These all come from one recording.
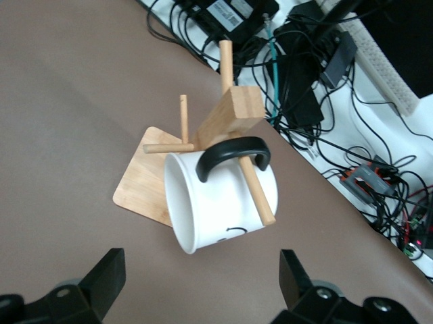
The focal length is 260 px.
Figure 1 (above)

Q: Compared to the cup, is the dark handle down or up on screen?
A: Up.
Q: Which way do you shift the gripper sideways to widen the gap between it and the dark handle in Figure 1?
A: Left.
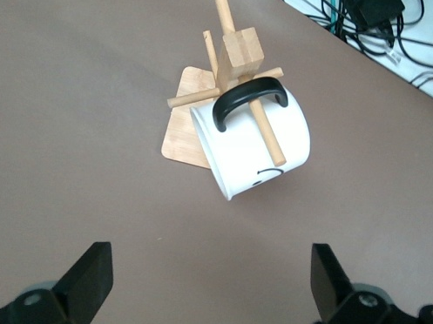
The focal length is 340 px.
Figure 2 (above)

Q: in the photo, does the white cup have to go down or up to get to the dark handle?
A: Up.
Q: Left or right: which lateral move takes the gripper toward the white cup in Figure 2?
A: Right.
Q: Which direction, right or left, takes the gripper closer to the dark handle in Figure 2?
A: Right.
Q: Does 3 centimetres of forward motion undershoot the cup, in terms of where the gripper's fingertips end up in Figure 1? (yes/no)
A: Yes.
